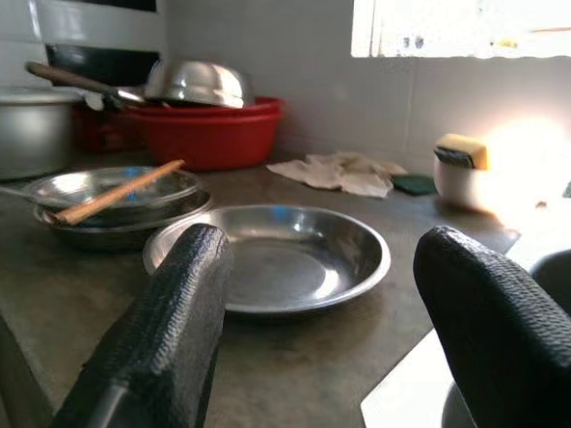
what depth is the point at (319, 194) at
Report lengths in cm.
55.9 cm.
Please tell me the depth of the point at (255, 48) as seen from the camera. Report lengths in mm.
Looks like 847 mm.
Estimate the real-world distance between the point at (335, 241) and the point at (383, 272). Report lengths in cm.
Just about 10.1 cm.
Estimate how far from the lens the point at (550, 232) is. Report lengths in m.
It's 0.430 m away.
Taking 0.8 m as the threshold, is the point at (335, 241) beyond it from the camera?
no
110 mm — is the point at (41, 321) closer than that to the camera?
no
